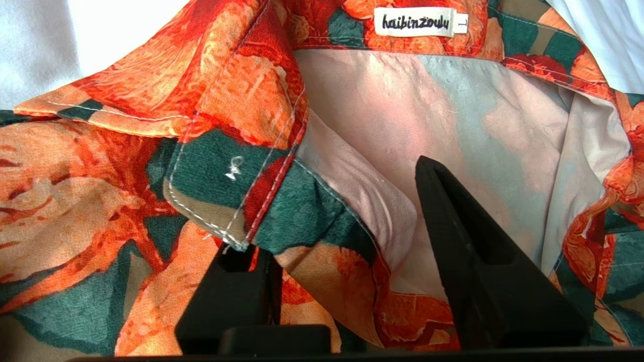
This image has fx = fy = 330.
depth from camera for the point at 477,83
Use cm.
21.0
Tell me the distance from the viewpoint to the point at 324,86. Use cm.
17.3
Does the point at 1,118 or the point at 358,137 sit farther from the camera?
point at 358,137
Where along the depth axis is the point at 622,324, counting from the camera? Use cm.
18.2
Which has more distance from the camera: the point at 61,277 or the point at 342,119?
point at 342,119
